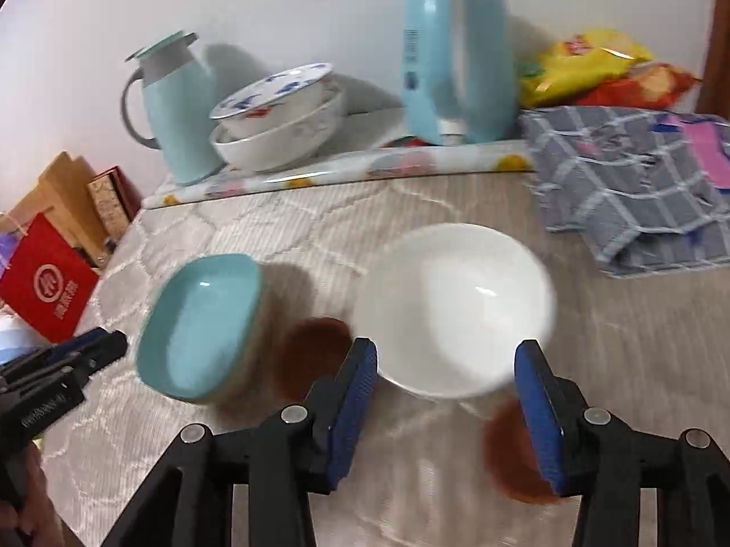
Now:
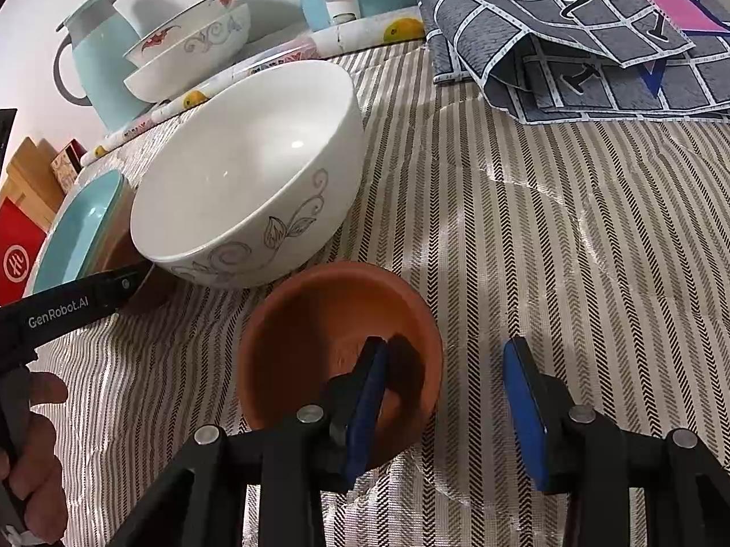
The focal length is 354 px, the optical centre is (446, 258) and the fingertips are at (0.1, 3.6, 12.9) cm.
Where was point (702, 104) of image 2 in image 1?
[727, 254]
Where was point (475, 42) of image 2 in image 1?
[599, 225]
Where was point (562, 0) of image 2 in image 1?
[641, 166]
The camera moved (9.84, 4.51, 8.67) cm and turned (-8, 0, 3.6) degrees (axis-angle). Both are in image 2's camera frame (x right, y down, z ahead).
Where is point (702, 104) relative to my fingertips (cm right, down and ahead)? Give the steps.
Match in image 1: (727, 254)
Lens distortion: too large to triangulate
Depth by eye ≈ 17.5 cm
Right of the camera ≈ 17.3 cm
Down from the camera ≈ -10.4 cm
Offset = (right, down, depth) - fingertips = (17.3, -10.4, 17.5) - (0.1, 3.6, 12.9) = (17.2, -14.0, 4.6) cm
Would the fingertips close on that exact spot? no
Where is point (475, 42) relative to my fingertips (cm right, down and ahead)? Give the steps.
Match in image 1: (599, 225)
Lens distortion: too large to triangulate
Depth by eye ≈ 16.1 cm
Right of the camera ≈ 1.5 cm
Down from the camera ≈ -11.4 cm
Offset = (right, down, depth) - fingertips = (1.5, -11.4, 16.1) - (0.1, 3.6, 12.9) = (1.4, -15.0, 3.2) cm
Would the fingertips close on that exact spot? no
